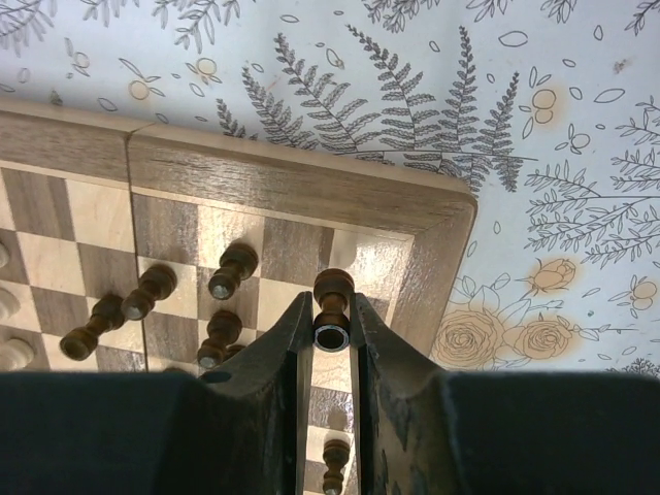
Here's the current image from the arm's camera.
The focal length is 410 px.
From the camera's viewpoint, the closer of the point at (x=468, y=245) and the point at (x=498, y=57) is the point at (x=498, y=57).
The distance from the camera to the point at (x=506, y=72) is sixteen centimetres.
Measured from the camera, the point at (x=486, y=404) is three centimetres away.
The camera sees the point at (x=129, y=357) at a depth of twenty-two centimetres.
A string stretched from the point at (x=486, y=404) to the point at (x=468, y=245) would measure seventeen centimetres.
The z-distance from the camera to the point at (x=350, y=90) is seventeen centimetres.
